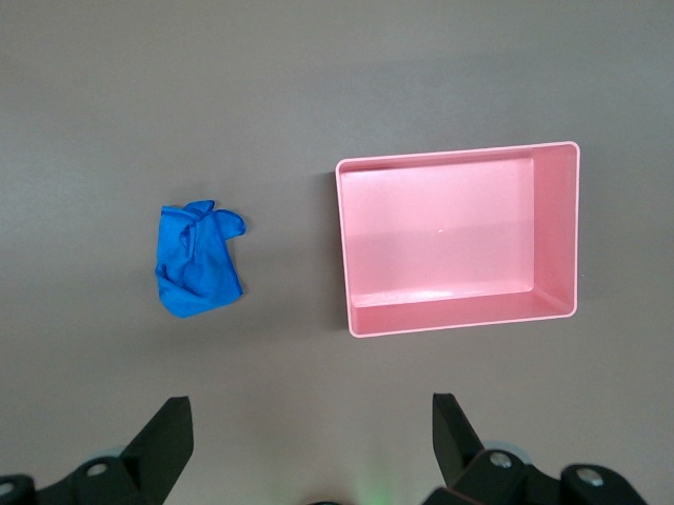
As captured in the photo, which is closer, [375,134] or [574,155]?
[574,155]

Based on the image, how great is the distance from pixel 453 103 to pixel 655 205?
1.189 ft

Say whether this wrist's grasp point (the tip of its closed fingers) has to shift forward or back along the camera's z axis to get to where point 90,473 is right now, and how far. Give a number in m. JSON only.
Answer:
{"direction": "back", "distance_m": 0.062}

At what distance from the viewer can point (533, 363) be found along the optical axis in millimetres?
680

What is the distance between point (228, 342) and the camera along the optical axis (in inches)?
25.97

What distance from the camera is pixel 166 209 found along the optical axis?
604mm

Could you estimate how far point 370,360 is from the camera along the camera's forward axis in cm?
66.9

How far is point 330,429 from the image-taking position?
0.691 meters

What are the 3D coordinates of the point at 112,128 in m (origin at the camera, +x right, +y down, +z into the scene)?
(-0.334, -0.184, 0.593)

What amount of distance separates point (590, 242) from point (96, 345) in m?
0.809

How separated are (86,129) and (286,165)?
11.69 inches

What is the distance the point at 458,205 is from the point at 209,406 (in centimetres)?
52.1

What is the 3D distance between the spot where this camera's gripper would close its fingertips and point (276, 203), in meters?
0.485

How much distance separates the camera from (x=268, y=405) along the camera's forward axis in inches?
26.78

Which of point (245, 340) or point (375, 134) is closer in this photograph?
point (375, 134)

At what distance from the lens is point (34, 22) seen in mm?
564

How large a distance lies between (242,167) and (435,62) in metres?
0.322

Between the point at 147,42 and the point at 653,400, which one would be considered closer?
the point at 147,42

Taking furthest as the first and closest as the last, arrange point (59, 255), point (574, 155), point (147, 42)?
1. point (59, 255)
2. point (147, 42)
3. point (574, 155)

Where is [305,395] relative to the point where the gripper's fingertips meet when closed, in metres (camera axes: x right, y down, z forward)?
(-0.045, 0.176, 0.515)

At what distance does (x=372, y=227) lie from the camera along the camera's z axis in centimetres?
62.8

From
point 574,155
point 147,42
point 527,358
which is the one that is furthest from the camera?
point 527,358

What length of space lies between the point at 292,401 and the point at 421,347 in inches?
9.19

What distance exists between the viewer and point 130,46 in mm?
573

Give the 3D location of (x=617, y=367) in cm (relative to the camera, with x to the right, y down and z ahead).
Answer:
(47.3, 19.3, 68.6)

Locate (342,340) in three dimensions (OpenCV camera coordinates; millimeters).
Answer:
(5, 140, 662)

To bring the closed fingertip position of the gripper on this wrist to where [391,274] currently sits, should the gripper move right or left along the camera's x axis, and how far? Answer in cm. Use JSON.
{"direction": "right", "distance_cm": 9.2}
